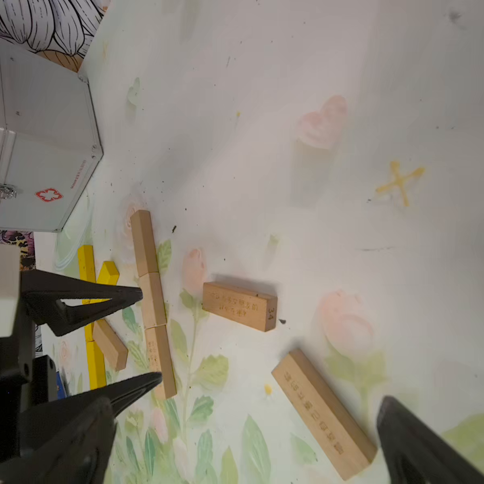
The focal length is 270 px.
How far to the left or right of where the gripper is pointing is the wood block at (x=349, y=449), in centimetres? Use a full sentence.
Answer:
The lateral move that lines the hand up with the wood block at (x=349, y=449) is 6.5 centimetres right.
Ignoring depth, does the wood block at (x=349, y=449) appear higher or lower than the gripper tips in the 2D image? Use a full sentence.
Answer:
The wood block at (x=349, y=449) is lower in the 2D image.
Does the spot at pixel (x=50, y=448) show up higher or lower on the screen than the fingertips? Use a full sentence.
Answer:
The spot at pixel (x=50, y=448) is lower in the image.
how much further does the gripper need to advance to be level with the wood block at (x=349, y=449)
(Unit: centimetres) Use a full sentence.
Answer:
Only counting the approach direction, the wood block at (x=349, y=449) is forward of the fingertip plane by 3.8 centimetres.
